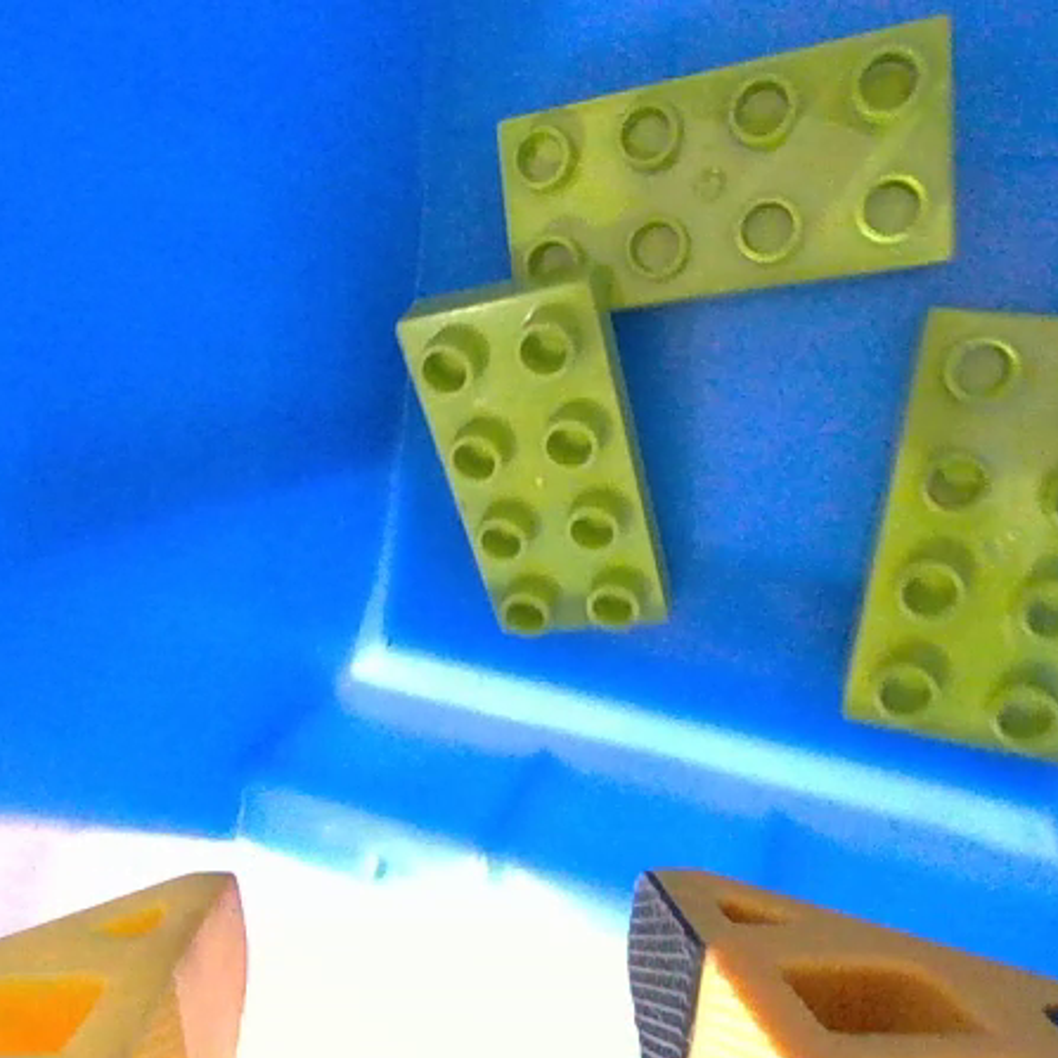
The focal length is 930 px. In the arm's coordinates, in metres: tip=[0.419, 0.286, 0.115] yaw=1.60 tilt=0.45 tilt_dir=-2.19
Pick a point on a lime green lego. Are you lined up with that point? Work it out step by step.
Lime green lego: at (796, 166)
Where the gripper would land: (614, 662)
Error right in the image ≈ 0.028 m
Error up in the image ≈ 0.082 m
Image right, in the arm's axes = (cos(yaw), sin(yaw)) = (cos(1.60), sin(1.60)) = (-0.029, 1.000)
Image up, in the arm's axes = (-sin(yaw), cos(yaw)) = (-1.000, -0.029)
Move = error right × image right + error up × image up = 0.028 × (-0.029, 1.000) + 0.082 × (-1.000, -0.029) = (-0.083, 0.026) m
Goal = tip + move = (0.419, 0.286) + (-0.083, 0.026) = (0.336, 0.312) m
Length of the move = √((-0.083)² + 0.026²) = 0.087 m
Lined up (within 0.02 m)? 0.087 ≥ 0.02, so no
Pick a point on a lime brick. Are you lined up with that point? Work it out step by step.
Lime brick: at (512, 360)
Where the gripper would land: (614, 662)
Error right in the image ≈ -0.012 m
Error up in the image ≈ 0.056 m
Image right, in the arm's axes = (cos(yaw), sin(yaw)) = (cos(1.60), sin(1.60)) = (-0.029, 1.000)
Image up, in the arm's axes = (-sin(yaw), cos(yaw)) = (-1.000, -0.029)
Move = error right × image right + error up × image up = -0.012 × (-0.029, 1.000) + 0.056 × (-1.000, -0.029) = (-0.056, -0.014) m
Goal = tip + move = (0.419, 0.286) + (-0.056, -0.014) = (0.363, 0.272) m
Length of the move = √((-0.056)² + (-0.014)²) = 0.058 m
Lined up (within 0.02 m)? 0.058 ≥ 0.02, so no
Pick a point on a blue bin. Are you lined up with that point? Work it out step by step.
Blue bin: at (121, 562)
Where the gripper would land: (614, 662)
Error right in the image ≈ -0.049 m
Error up in the image ≈ 0.031 m
Image right, in the arm's axes = (cos(yaw), sin(yaw)) = (cos(1.60), sin(1.60)) = (-0.029, 1.000)
Image up, in the arm's axes = (-sin(yaw), cos(yaw)) = (-1.000, -0.029)
Move = error right × image right + error up × image up = -0.049 × (-0.029, 1.000) + 0.031 × (-1.000, -0.029) = (-0.030, -0.050) m
Goal = tip + move = (0.419, 0.286) + (-0.030, -0.050) = (0.389, 0.236) m
Length of the move = √((-0.030)² + (-0.050)²) = 0.058 m
Lined up (within 0.02 m)? 0.058 ≥ 0.02, so no
